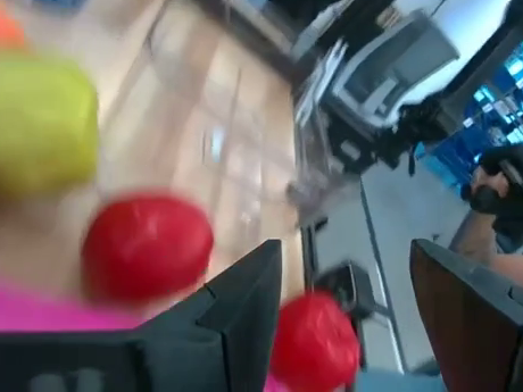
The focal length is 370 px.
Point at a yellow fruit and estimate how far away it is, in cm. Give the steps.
Pixel: (23, 94)
Opposite edges: (24, 52), (24, 197)
Apparent size = 197 - 52 = 145 px
Real size ≈ 6.8 cm
Distance from the camera = focal length · real size / apparent size = 370 · 6.8 / 145 = 17.4 cm
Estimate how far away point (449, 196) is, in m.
5.103
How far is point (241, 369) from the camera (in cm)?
6.6
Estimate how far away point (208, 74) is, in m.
0.437
